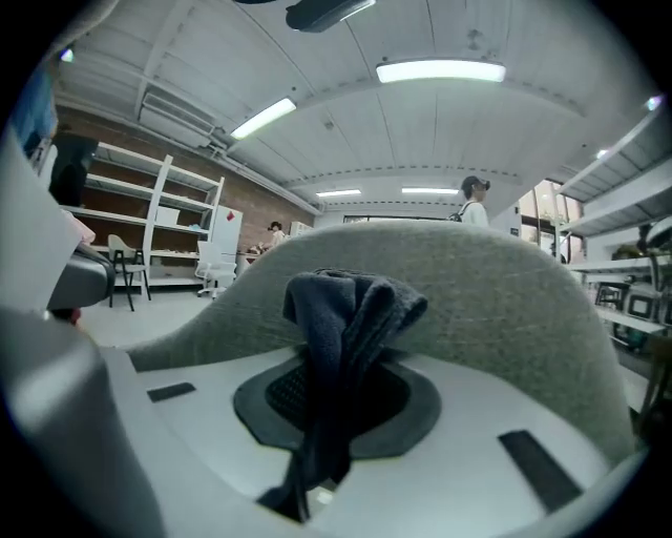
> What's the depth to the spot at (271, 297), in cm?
About 12.3 cm
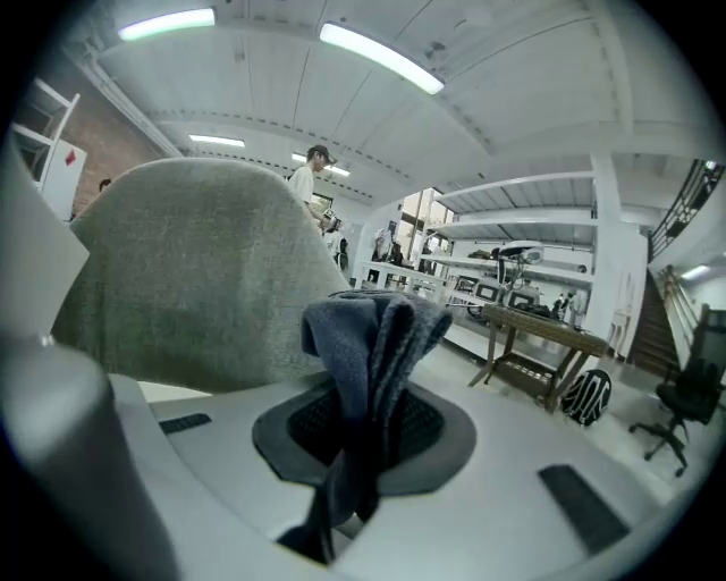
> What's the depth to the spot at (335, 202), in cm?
About 470.0 cm
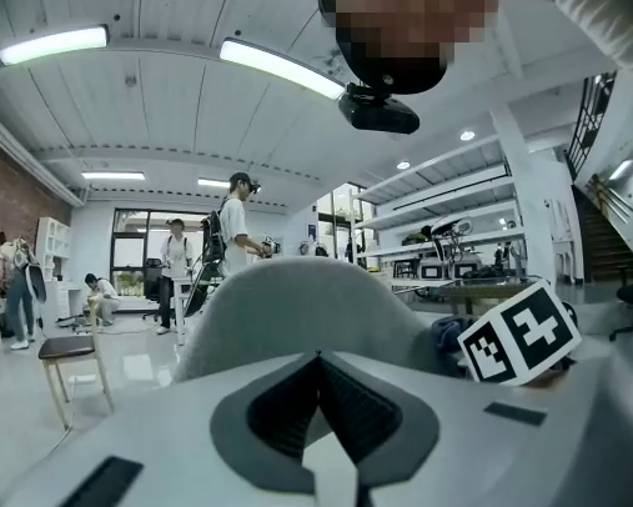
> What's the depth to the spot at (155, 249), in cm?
About 376.1 cm
